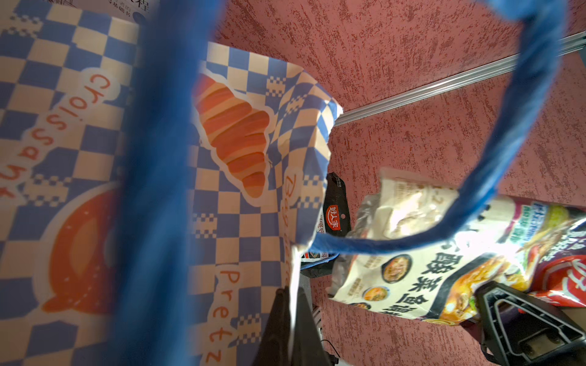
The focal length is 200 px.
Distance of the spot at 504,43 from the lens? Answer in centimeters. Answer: 61.1
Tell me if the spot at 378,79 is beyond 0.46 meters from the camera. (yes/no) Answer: Yes.
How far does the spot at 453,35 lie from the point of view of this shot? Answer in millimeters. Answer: 563
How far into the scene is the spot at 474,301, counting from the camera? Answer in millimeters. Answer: 187
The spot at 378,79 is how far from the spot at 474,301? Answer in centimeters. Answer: 69.7
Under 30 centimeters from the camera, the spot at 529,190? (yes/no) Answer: No.
